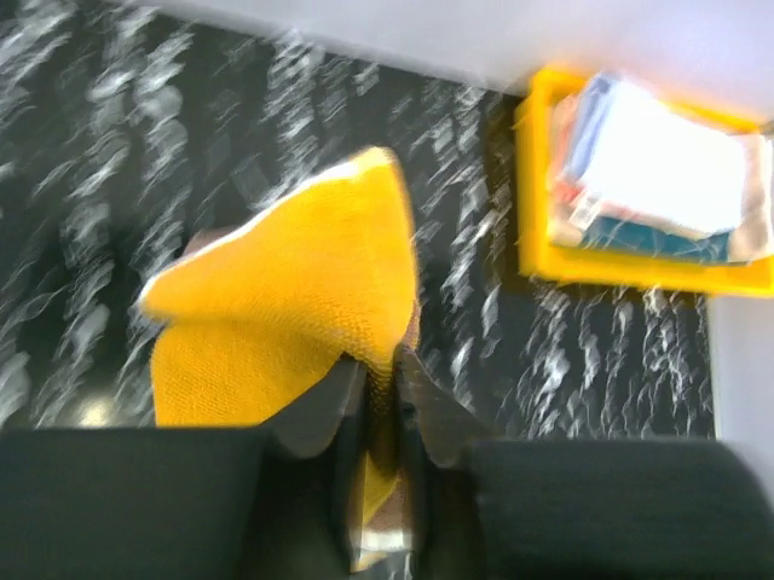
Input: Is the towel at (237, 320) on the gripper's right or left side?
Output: That's left.
